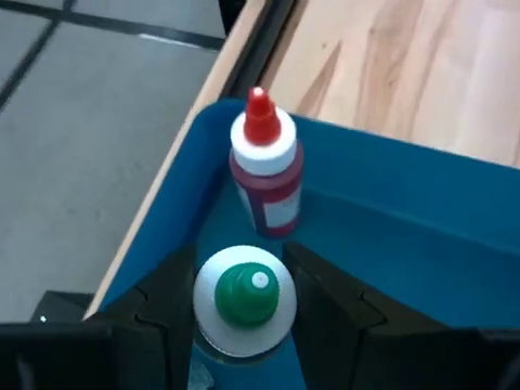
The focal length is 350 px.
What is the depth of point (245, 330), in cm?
8.5
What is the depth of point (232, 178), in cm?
24.9
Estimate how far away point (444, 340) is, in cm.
4.0
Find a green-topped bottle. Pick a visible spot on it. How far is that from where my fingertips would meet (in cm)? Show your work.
Where the fingertips would meet: pixel (243, 260), depth ≈ 11.0 cm
Green-topped bottle: pixel (244, 303), depth ≈ 7.9 cm
Forward = object depth - fingertip depth = 7.9 - 11.0 = -3.1 cm
Right of the fingertips ≈ -0.3 cm
Down from the fingertips ≈ 0.5 cm
Straight-line distance = √(forward² + right² + down²) = √((-3.1)² + (-0.3)² + 0.5²) = 3.2 cm
